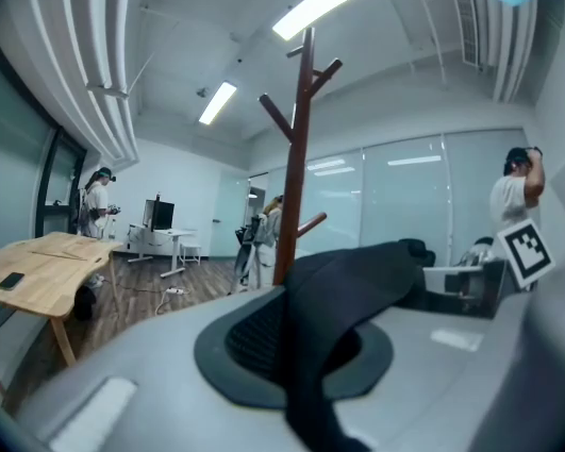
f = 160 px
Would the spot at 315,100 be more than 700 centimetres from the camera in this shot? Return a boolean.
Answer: False
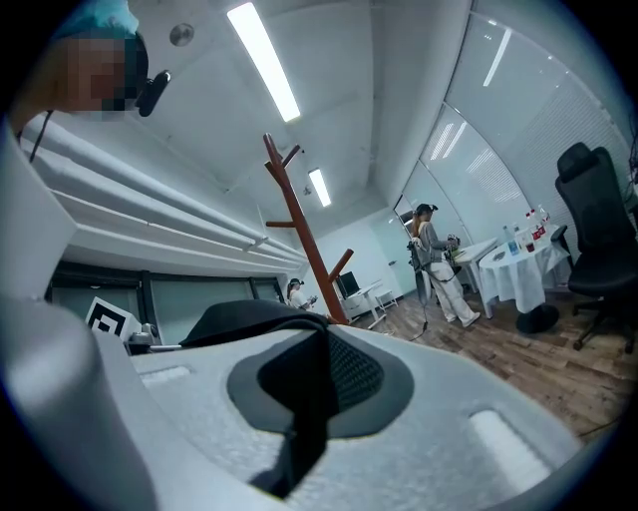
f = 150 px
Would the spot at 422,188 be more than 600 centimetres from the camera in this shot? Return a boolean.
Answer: False
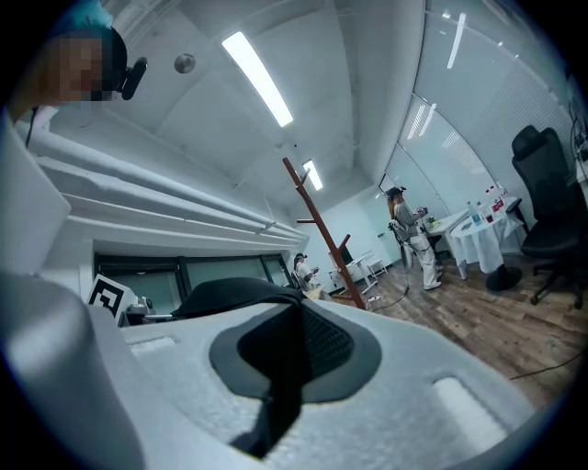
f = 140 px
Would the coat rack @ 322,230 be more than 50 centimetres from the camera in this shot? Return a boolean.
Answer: True
